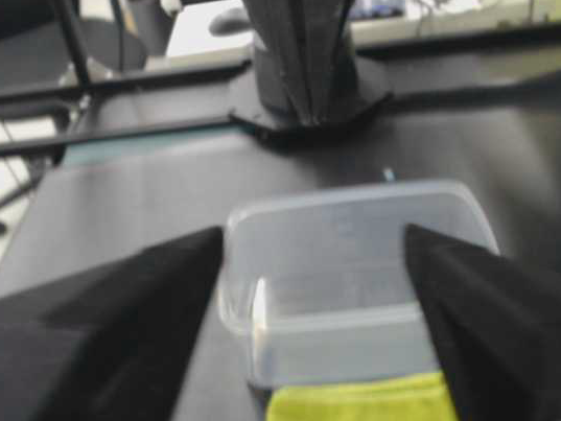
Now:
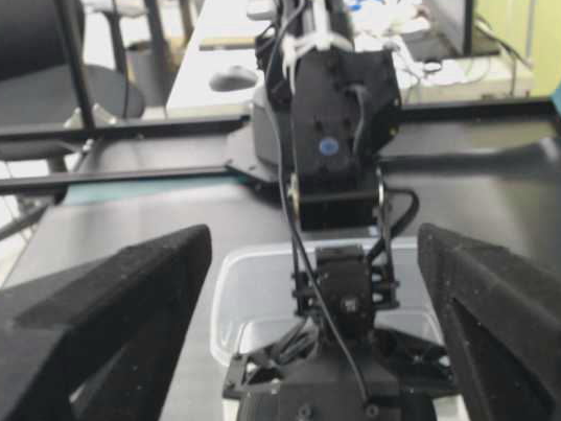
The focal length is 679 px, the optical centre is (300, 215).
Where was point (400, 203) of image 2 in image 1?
[418, 143]
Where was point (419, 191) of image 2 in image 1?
[436, 130]
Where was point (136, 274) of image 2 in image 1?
on the gripper
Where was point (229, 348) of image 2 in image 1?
[242, 311]
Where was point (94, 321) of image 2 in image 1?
on the gripper
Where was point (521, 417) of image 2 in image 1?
on the gripper
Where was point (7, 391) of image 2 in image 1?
on the gripper
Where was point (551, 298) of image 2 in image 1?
on the gripper
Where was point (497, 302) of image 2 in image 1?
on the gripper
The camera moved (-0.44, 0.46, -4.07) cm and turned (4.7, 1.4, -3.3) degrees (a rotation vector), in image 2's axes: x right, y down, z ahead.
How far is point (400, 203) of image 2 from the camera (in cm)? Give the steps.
Match in image 1: (418, 143)
Lens distortion: small
With the camera's turn undone = (418, 143) rotated by (-4.7, -1.4, 3.3) degrees = (403, 205)
Disparity in x = 403 - 400 = 3 px, too small to triangulate
Estimated depth: about 73.8 cm
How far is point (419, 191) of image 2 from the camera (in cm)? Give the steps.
Match in image 1: (436, 130)
Lens distortion: small
With the camera's turn undone = (436, 130) rotated by (-4.7, -1.4, 3.3) degrees = (421, 194)
Disparity in y = 194 - 191 = 3 px, too small to triangulate
Estimated depth: about 75.9 cm
